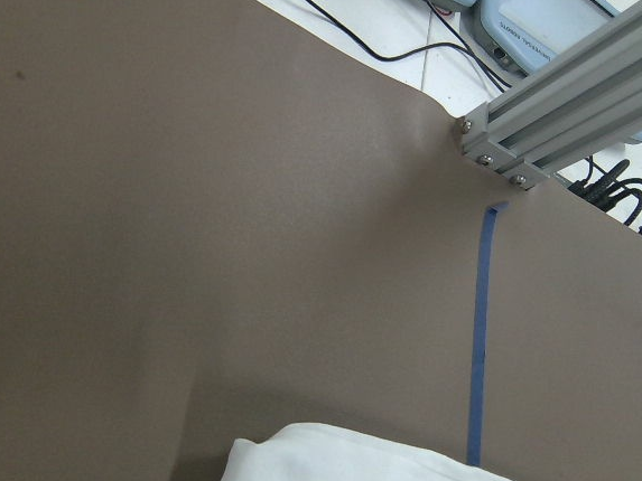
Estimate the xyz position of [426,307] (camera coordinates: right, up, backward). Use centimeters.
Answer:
(6.1, -3.9, -30.3)

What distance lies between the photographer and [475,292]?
1.077ft

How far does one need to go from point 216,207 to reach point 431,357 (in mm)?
146

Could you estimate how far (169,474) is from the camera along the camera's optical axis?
0.674 ft

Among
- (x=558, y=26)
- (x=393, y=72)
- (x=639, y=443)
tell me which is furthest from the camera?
(x=558, y=26)

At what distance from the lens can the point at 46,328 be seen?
20.0cm

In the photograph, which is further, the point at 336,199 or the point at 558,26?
the point at 558,26

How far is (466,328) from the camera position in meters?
0.32

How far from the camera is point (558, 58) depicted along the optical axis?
0.30 m

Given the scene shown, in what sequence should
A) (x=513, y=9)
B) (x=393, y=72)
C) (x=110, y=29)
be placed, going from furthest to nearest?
(x=513, y=9)
(x=393, y=72)
(x=110, y=29)

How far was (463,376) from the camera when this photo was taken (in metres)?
0.30

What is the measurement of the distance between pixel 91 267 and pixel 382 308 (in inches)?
5.91

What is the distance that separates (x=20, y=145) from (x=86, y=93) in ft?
0.13

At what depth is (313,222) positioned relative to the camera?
0.925ft

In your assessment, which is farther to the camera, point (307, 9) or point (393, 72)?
point (393, 72)

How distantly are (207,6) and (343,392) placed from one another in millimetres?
223

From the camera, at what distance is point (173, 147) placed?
0.834 ft

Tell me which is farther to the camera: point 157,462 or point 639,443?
point 639,443

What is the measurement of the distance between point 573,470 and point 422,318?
5.54 inches

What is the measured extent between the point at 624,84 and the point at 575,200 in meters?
0.15

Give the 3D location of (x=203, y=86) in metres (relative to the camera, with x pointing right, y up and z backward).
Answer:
(-0.062, 0.081, -0.275)

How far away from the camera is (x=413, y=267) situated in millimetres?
309

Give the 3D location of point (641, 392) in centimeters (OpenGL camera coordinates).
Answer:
(23.7, -11.2, -38.5)
